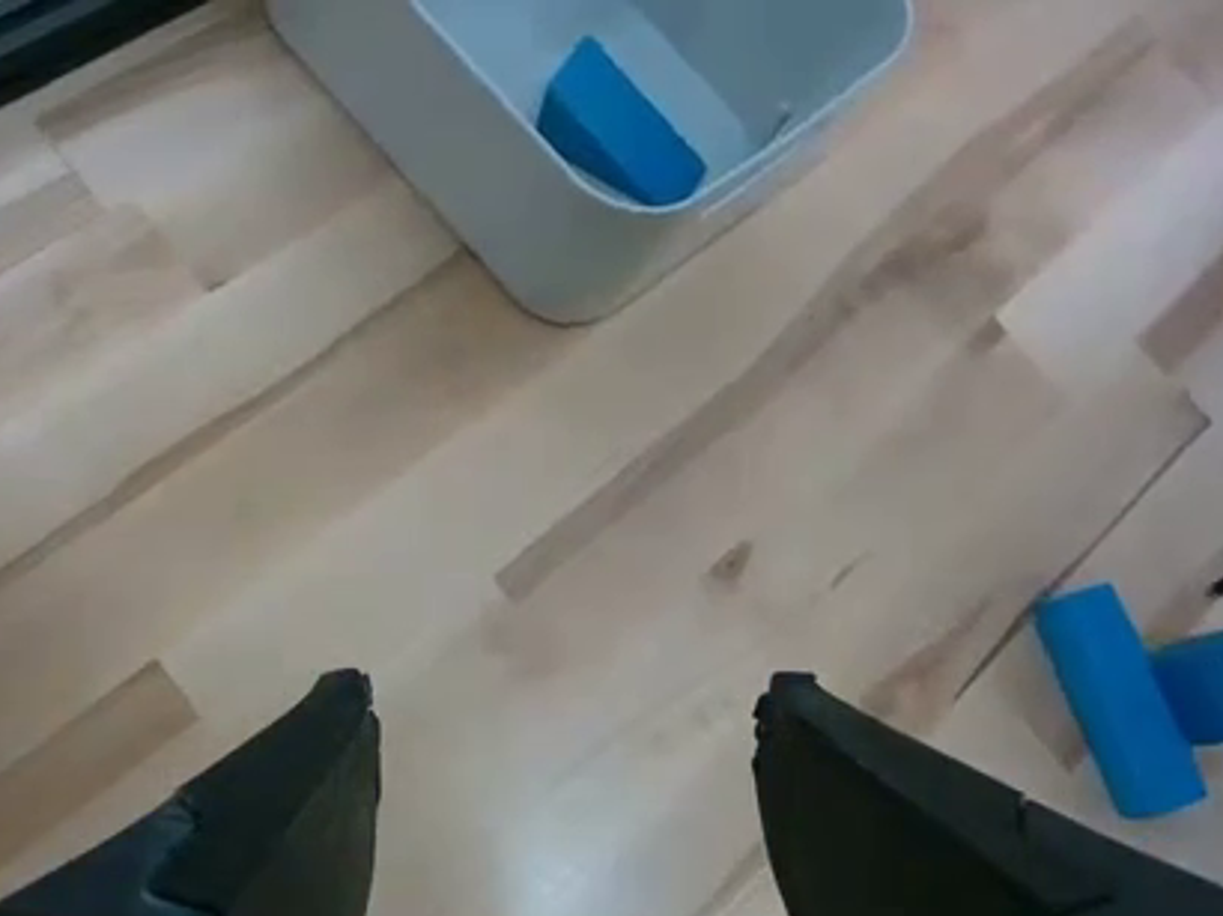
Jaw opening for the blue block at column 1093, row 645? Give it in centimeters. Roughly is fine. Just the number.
3
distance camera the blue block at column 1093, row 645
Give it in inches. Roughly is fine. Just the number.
13
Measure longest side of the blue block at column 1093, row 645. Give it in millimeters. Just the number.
75
